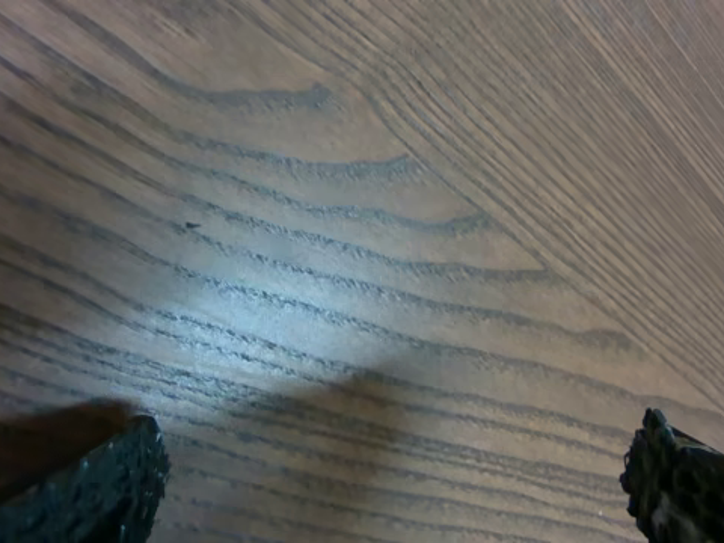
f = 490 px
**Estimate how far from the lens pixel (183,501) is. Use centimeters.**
roughly 10.9 cm

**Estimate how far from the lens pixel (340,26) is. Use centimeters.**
roughly 13.2 cm

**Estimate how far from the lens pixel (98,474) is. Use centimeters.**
roughly 7.9 cm

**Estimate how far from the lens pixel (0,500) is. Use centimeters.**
roughly 6.7 cm

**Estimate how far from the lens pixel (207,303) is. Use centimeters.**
roughly 11.4 cm

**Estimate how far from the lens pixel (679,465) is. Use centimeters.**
roughly 7.8 cm

